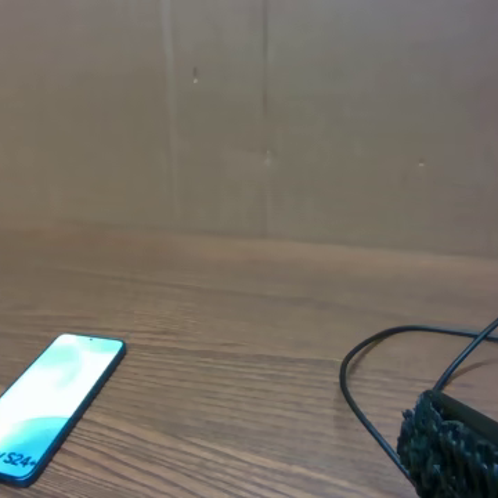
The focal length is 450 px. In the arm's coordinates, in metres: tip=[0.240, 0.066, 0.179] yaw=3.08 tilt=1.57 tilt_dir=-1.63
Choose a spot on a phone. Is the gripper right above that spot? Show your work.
Phone: pixel (24, 428)
Spot straight below the gripper: below the image
Offset right in the image: about -0.145 m
Offset up in the image: about 0.177 m
Image right, in the arm's axes = (cos(yaw), sin(yaw)) = (cos(3.08), sin(3.08)) = (-0.998, 0.062)
Image up, in the arm's axes = (-sin(yaw), cos(yaw)) = (-0.062, -0.998)
Move = offset right * image right + offset up * image up = -0.145 * (-0.998, 0.062) + 0.177 * (-0.062, -0.998) = (0.134, -0.186) m
New position = tip + move = (0.240, 0.066) + (0.134, -0.186) = (0.374, -0.120) m
Distance to move = sqrt(0.134^2 + (-0.186)^2) = 0.229 m
Lined up (within 0.02 m)? 0.229 >= 0.02, so no
